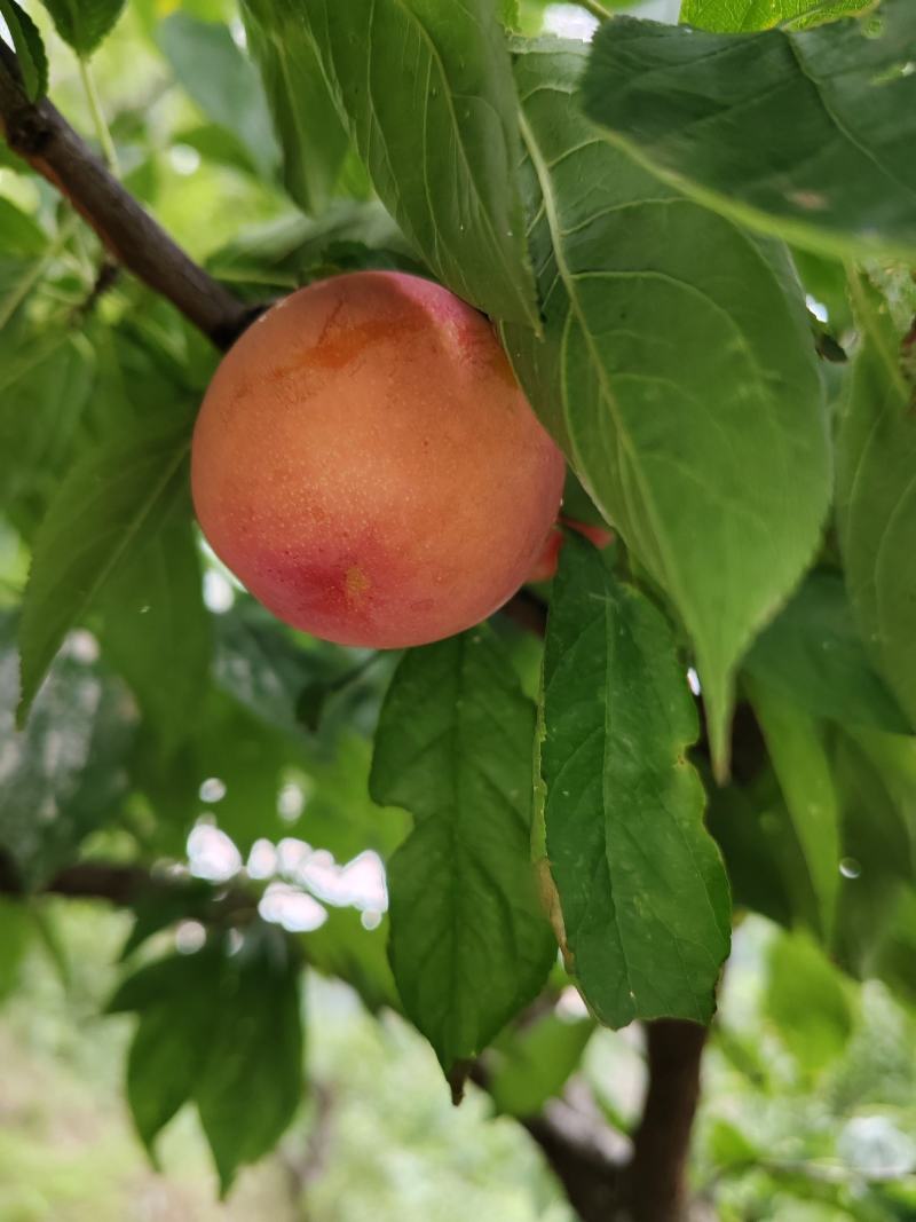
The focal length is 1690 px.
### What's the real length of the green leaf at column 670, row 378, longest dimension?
Approx. 0.09 m

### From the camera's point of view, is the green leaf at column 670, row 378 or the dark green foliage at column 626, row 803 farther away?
The dark green foliage

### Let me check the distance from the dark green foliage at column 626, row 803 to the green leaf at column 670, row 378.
Approx. 0.07 m

